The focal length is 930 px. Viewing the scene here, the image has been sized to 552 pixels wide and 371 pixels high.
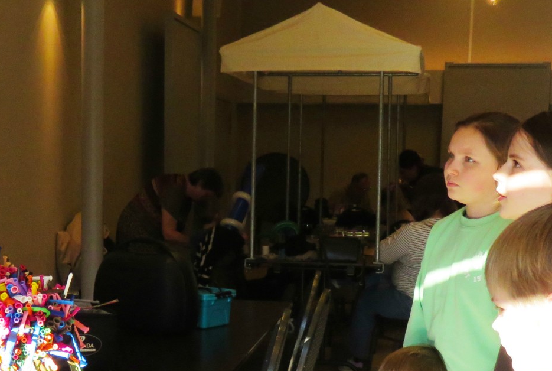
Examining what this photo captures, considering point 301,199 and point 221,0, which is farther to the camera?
point 221,0

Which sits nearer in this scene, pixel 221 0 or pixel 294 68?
pixel 294 68

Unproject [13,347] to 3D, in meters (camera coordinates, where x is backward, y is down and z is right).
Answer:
(-1.22, 0.22, -0.35)

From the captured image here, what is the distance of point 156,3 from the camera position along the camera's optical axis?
27.5 ft

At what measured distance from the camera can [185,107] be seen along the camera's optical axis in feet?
28.2

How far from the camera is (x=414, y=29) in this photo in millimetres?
12366

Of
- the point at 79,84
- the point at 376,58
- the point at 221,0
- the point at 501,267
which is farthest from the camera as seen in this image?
the point at 221,0

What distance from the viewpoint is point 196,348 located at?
2975mm

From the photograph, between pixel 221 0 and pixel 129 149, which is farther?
pixel 221 0

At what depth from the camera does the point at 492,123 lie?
2.20 meters

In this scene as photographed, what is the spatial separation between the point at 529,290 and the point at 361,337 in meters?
4.58

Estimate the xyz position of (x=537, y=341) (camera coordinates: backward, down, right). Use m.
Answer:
(-1.16, 0.19, 0.32)

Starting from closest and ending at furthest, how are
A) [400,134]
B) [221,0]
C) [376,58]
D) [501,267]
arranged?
1. [501,267]
2. [376,58]
3. [221,0]
4. [400,134]

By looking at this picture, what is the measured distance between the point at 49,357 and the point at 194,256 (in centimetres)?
418

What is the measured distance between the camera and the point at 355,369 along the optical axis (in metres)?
5.59

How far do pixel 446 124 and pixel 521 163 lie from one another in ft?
32.7

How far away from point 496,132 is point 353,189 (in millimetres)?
6324

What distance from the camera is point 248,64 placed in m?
5.80

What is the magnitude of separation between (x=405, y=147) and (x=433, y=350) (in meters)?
10.3

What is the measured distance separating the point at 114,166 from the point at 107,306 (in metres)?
4.03

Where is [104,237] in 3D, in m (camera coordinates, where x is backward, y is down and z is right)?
(-6.60, 0.37, -1.23)

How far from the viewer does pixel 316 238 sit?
6516mm

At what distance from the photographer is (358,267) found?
5561 mm
